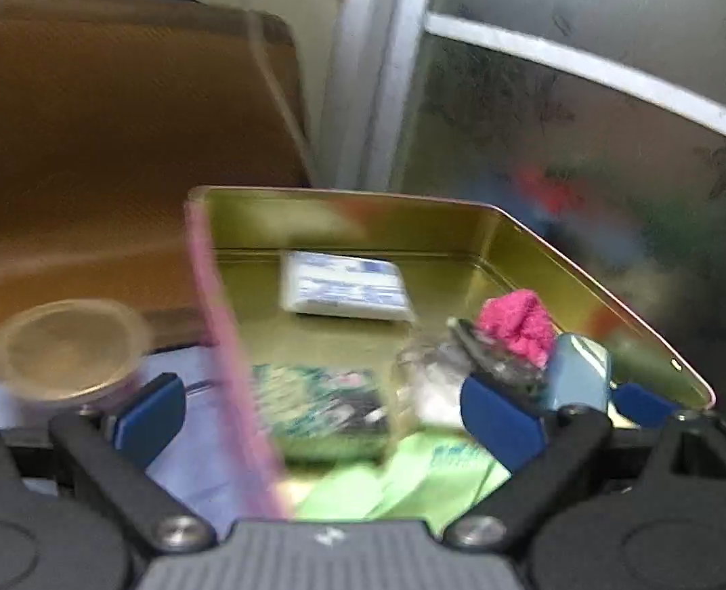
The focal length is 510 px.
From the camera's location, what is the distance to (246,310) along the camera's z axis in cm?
36.4

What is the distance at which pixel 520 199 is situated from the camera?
20.81 inches

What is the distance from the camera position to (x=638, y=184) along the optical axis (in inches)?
16.93

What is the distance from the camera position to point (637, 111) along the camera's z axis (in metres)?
0.408

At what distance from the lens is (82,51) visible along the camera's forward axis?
333 mm

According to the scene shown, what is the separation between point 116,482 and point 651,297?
1.660 feet

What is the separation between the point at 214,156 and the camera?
449 mm

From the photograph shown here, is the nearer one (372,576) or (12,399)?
(372,576)

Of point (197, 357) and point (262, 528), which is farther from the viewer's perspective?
point (197, 357)

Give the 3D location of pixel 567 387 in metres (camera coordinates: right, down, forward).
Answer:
(0.137, 0.063, 0.315)

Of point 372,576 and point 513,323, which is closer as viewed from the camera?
point 372,576

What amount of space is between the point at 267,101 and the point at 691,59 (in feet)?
1.355

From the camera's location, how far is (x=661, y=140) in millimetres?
400

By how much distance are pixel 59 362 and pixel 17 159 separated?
0.748 feet

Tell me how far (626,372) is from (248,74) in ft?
1.396

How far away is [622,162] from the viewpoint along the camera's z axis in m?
0.436

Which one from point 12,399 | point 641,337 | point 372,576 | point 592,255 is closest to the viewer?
point 372,576

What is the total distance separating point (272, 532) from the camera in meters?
0.063

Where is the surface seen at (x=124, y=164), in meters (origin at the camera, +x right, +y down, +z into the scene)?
(-0.207, -0.112, 0.396)

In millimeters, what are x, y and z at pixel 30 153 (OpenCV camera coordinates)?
(-272, -113, 337)

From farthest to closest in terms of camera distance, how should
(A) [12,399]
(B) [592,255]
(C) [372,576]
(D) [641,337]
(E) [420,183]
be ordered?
(E) [420,183]
(B) [592,255]
(D) [641,337]
(A) [12,399]
(C) [372,576]

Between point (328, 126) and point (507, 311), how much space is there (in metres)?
0.377

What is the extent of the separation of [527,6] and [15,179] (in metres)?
0.521
